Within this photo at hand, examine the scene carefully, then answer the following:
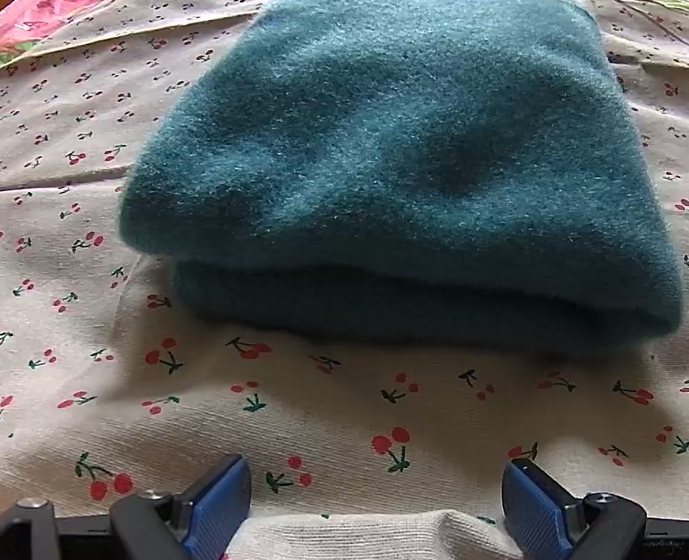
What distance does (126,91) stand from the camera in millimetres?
369

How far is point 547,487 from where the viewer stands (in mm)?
109

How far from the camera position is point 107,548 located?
0.270ft

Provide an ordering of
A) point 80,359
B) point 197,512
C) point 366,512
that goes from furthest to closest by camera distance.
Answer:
point 80,359, point 366,512, point 197,512

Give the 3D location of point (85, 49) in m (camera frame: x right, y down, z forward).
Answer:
(-0.231, -0.210, 0.422)

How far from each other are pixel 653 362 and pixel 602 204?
0.074 m

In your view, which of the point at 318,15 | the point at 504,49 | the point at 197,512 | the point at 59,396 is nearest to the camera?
the point at 197,512

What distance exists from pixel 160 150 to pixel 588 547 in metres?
0.185

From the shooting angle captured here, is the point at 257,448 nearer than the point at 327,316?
Yes

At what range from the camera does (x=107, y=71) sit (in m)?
0.395

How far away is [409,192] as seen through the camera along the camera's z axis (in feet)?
0.622

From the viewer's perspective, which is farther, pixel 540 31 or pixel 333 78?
pixel 540 31

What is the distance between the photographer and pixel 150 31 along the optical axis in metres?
0.417

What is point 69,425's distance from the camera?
155 mm

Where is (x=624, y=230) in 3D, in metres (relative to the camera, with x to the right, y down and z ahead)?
(0.100, -0.020, 0.179)

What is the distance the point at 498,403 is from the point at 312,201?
0.098m

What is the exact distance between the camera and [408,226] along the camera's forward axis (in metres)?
0.183

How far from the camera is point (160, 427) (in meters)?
0.157

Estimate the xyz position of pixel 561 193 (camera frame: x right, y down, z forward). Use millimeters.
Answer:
(79, -33, 189)

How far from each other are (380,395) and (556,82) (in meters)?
0.155

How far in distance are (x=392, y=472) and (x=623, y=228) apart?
0.117m

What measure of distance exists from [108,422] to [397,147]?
137 mm

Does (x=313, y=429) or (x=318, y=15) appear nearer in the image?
(x=313, y=429)
